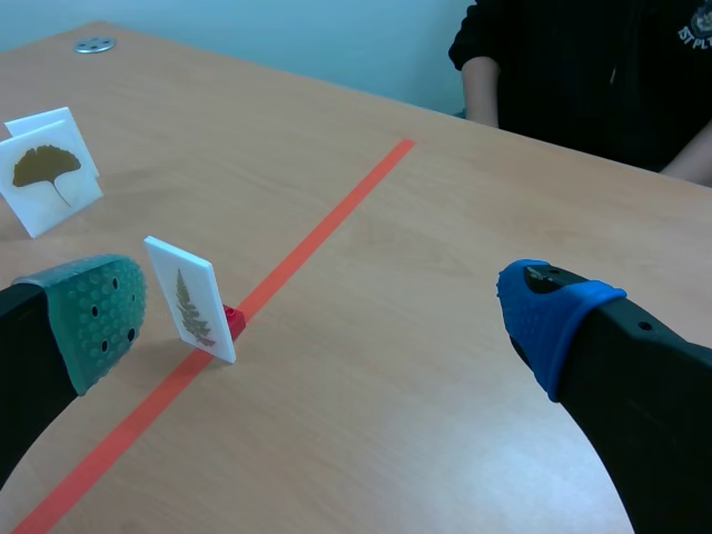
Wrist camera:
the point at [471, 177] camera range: 545 millimetres
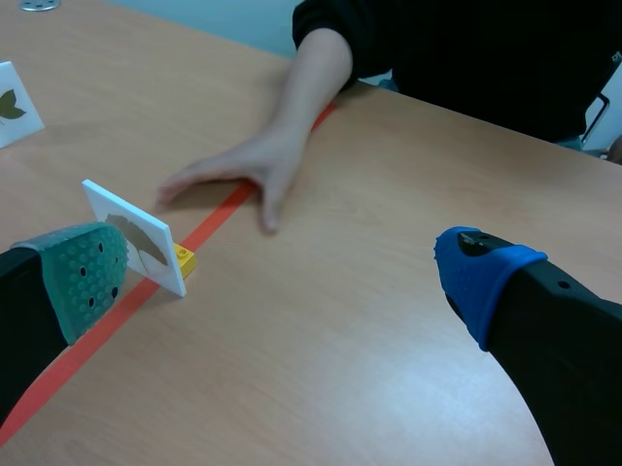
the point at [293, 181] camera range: 475 millimetres
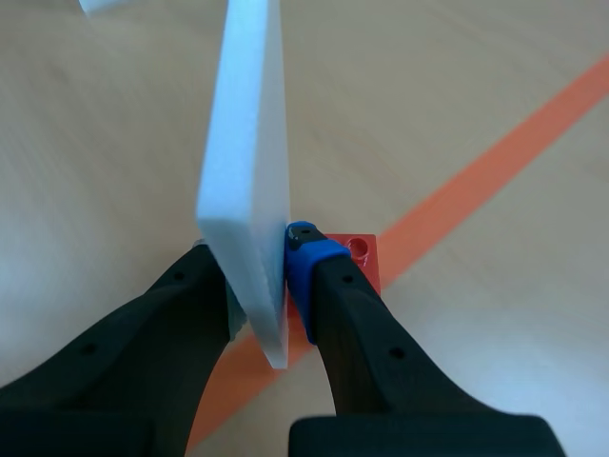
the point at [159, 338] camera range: 72 millimetres
